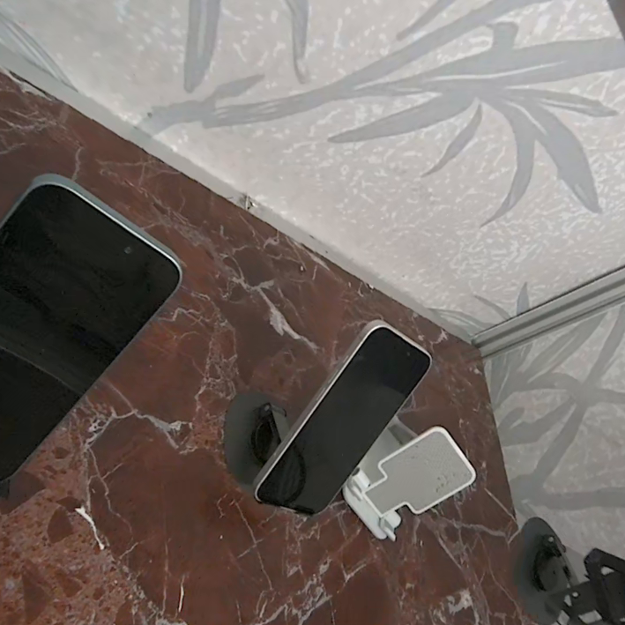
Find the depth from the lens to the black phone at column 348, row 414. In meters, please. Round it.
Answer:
It's 0.42m away.
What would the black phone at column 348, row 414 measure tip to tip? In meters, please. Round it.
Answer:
0.15m.
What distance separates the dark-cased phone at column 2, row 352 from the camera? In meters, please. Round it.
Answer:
The dark-cased phone at column 2, row 352 sits about 0.26m away.
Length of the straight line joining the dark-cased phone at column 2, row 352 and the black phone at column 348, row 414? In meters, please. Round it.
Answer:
0.22m or so.
